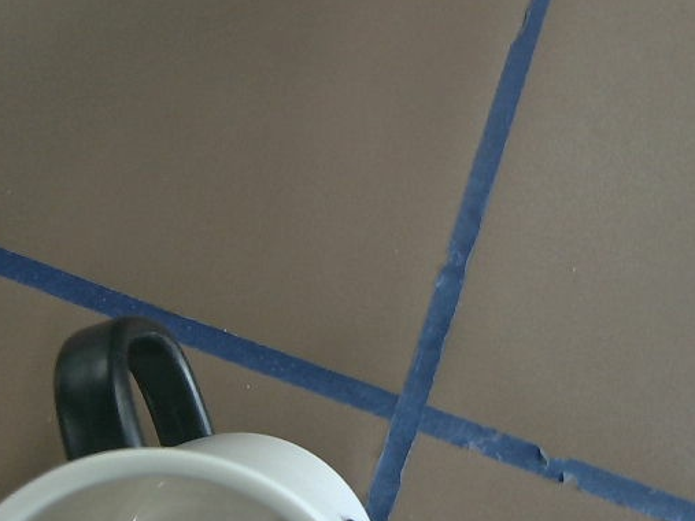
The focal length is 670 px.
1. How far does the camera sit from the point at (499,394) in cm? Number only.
23.9
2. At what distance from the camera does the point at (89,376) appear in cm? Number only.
14.3
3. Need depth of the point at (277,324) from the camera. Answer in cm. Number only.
24.7
